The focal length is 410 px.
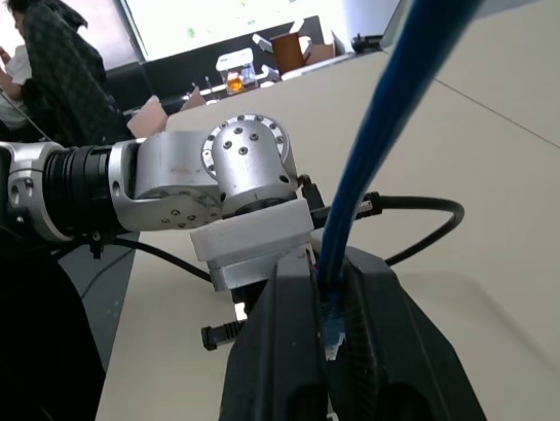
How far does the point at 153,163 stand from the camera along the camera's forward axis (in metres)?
0.25

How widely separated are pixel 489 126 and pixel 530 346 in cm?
27.1

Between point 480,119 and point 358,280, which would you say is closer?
point 358,280

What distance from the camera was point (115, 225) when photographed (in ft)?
0.85

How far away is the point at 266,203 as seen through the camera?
0.733ft

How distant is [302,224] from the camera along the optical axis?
0.17m

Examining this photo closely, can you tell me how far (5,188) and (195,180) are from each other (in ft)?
0.40

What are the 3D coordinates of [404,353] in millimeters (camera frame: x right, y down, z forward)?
(19, 22, 62)

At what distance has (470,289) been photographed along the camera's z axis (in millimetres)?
255

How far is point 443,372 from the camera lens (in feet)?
0.20

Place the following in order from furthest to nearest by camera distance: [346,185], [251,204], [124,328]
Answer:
[124,328], [251,204], [346,185]

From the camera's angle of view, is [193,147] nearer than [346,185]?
No

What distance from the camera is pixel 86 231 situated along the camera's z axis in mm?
259

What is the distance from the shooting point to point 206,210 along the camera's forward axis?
26.4 centimetres

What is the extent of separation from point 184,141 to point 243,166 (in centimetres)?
5.4

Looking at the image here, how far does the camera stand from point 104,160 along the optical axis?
255mm

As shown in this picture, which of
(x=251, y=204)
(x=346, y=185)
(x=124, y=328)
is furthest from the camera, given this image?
(x=124, y=328)

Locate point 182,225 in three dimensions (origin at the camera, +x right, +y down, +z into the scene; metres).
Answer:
(-0.065, 0.010, 0.271)

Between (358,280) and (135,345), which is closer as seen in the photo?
(358,280)

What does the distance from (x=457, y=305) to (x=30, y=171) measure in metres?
0.28

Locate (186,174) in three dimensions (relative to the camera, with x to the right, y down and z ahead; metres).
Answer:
(-0.057, -0.022, 0.249)

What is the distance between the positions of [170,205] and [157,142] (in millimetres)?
41
